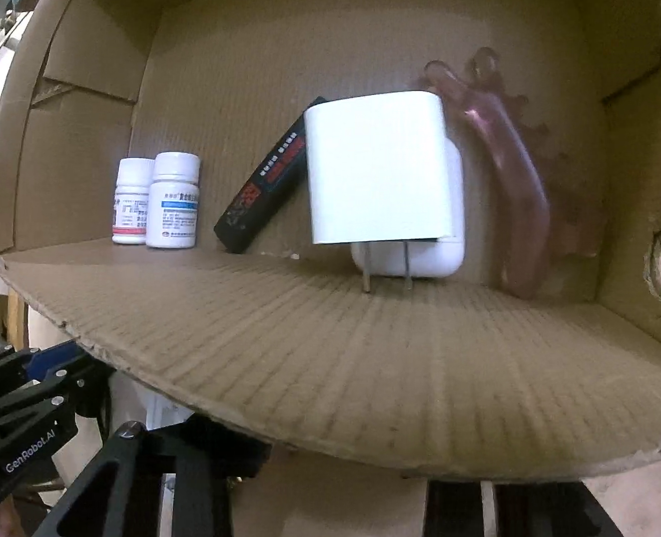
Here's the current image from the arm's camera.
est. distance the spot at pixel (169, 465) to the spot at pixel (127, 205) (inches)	5.3
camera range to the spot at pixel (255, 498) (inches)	4.6
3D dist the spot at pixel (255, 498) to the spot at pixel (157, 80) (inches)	9.9
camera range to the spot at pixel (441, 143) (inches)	3.0
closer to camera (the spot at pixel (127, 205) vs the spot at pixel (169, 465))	spot at pixel (169, 465)
